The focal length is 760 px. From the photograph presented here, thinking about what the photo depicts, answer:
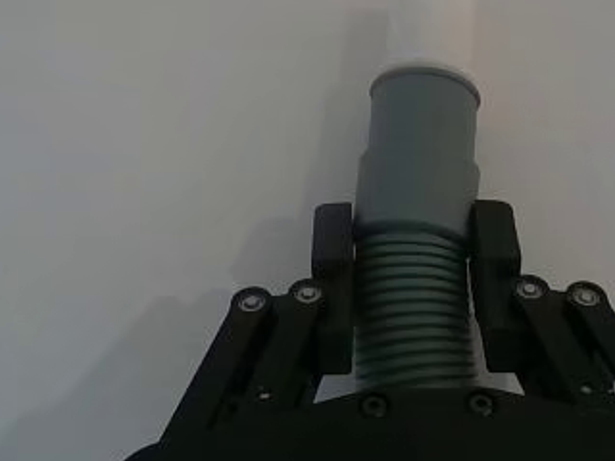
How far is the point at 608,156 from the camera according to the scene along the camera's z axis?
0.572 feet

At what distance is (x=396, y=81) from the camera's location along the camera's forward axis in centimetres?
16.6

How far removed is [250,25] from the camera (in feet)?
0.678

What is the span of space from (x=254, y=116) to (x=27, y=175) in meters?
0.060

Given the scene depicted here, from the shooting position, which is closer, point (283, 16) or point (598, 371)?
point (598, 371)

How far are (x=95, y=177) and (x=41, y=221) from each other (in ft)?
0.054

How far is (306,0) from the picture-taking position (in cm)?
20.7

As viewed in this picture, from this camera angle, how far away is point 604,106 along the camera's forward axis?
0.179 metres

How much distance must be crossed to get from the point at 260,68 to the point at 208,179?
34 mm

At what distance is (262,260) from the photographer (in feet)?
0.599

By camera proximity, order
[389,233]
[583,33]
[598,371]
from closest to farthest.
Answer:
[598,371] < [389,233] < [583,33]

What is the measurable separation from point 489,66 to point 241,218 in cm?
7.4

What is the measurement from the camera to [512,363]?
14.3cm

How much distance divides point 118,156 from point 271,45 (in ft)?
0.163

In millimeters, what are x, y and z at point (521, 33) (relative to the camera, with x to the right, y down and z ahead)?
(56, -51, 190)

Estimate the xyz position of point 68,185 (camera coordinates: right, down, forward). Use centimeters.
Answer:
(-6.0, -1.2, 19.8)

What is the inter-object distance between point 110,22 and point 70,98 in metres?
0.026

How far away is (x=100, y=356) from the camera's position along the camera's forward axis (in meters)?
0.181

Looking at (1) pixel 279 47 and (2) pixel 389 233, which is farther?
(1) pixel 279 47

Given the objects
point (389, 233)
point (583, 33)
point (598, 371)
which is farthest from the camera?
point (583, 33)

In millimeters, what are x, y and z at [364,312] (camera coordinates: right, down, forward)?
(11, 16, 151)

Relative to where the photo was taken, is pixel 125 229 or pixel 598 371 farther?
pixel 125 229

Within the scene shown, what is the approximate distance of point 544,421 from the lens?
105 millimetres
